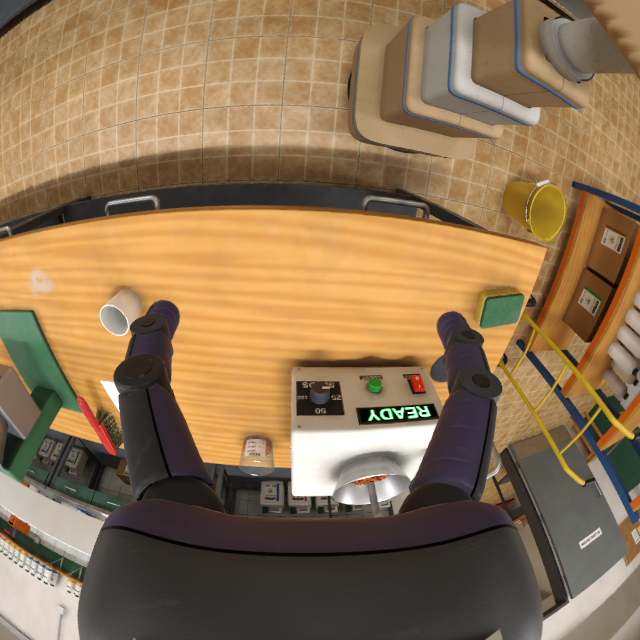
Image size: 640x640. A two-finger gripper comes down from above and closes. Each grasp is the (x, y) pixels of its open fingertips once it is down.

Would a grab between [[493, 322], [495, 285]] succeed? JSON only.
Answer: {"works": true}

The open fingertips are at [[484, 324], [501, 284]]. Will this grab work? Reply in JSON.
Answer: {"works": true}

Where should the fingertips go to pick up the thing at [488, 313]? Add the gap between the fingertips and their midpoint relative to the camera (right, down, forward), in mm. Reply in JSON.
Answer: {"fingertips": [[475, 325], [496, 285]], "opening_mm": 89, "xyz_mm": [310, -26, 468]}

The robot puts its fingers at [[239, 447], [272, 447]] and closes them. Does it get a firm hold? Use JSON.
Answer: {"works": true}

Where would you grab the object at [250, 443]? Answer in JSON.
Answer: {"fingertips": [[237, 443], [272, 449]]}

